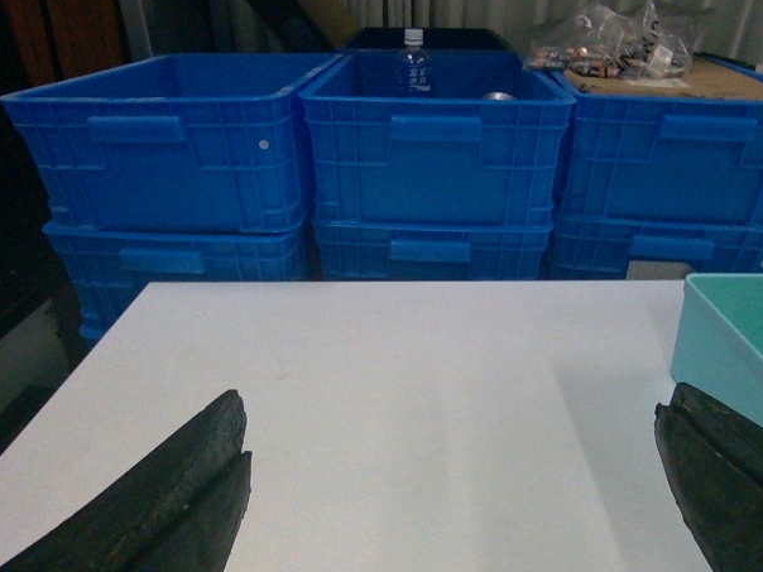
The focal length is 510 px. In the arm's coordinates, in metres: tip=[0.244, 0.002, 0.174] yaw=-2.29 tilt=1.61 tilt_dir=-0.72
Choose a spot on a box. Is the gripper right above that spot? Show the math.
Box: pixel (738, 345)
Going straight down, the gripper lands: below the image
Error right in the image ~ 0.224 m
Error up in the image ~ 0.218 m
Image right, in the arm's axes = (cos(yaw), sin(yaw)) = (cos(-2.29), sin(-2.29)) = (-0.659, -0.752)
Image up, in the arm's axes = (-sin(yaw), cos(yaw)) = (0.752, -0.659)
Move = error right * image right + error up * image up = 0.224 * (-0.659, -0.752) + 0.218 * (0.752, -0.659) = (0.016, -0.312) m
Goal = tip + move = (0.244, 0.002) + (0.016, -0.312) = (0.260, -0.310) m
Distance to move = sqrt(0.016**2 + (-0.312)**2) = 0.312 m
Lined up (within 0.02 m)? 0.312 >= 0.02, so no
